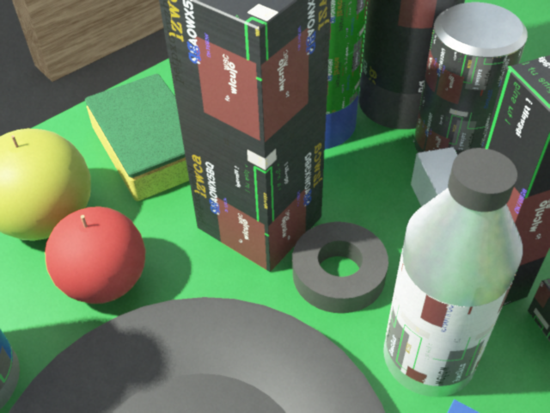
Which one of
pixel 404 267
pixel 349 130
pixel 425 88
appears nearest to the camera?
pixel 404 267

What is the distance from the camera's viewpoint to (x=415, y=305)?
1.232 ft

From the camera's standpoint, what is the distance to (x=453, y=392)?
434mm

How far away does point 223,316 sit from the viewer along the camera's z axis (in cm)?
46.0

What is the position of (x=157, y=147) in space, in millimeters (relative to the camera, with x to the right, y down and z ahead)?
(-93, -47, 543)

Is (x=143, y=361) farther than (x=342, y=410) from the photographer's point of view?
Yes

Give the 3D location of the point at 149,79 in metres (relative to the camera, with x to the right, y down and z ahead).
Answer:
(-0.111, -0.112, 0.600)

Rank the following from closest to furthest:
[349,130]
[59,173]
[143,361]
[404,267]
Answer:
1. [404,267]
2. [143,361]
3. [59,173]
4. [349,130]

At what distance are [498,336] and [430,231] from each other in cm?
15.6

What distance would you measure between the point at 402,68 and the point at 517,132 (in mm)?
197

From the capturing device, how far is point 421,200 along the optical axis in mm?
536

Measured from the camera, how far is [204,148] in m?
0.449

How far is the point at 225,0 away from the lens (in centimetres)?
36.1

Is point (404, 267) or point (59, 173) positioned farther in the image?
point (59, 173)

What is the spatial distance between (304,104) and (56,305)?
22.9 centimetres

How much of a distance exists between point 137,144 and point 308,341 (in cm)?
21.5

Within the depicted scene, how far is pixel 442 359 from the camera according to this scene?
1.305 feet

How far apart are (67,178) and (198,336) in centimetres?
14.8

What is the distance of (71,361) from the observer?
1.442 ft

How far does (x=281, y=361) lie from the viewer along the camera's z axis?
1.446ft

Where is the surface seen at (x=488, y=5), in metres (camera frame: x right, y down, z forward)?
(0.159, -0.150, 0.508)

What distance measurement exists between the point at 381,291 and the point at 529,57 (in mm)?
323
